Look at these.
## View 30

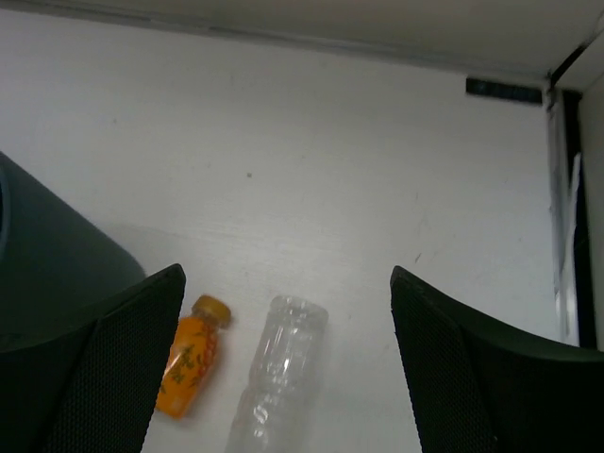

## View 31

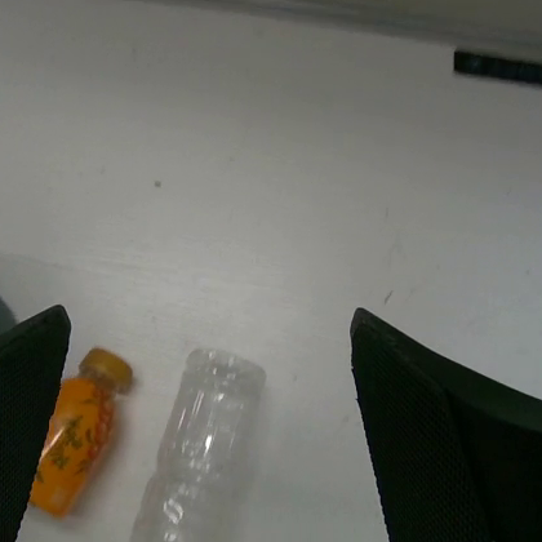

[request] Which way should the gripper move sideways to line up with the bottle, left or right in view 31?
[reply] Left.
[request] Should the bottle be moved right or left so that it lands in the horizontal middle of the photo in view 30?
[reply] Right.
